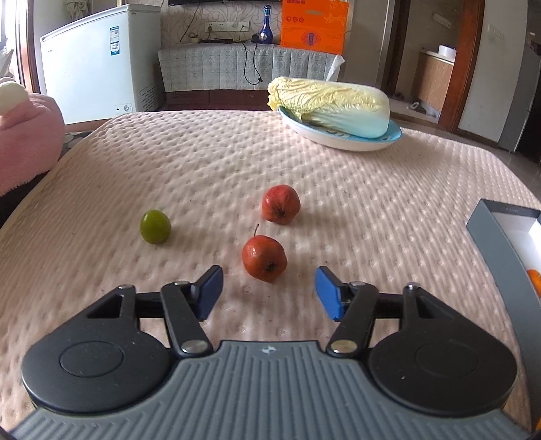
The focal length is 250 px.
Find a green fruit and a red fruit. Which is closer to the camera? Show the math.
Green fruit: at (155, 228), depth ~ 18.4 cm
Red fruit: at (280, 205), depth ~ 20.7 cm
Depths: 18.4 < 20.7
Closer to the camera: green fruit
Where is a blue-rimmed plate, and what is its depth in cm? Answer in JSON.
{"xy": [325, 136], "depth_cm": 31.9}
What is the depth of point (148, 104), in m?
1.54
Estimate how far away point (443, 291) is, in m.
0.17
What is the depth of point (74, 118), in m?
1.36
